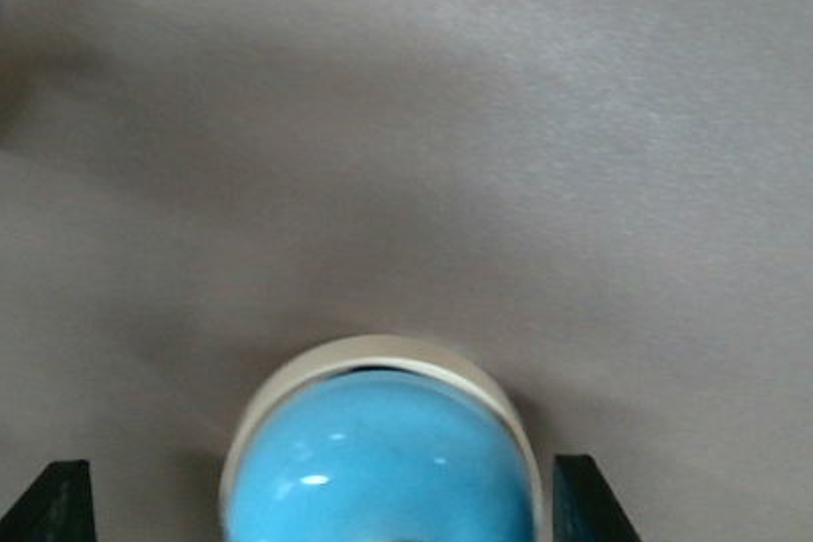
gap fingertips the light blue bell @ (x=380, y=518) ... 3.7 centimetres
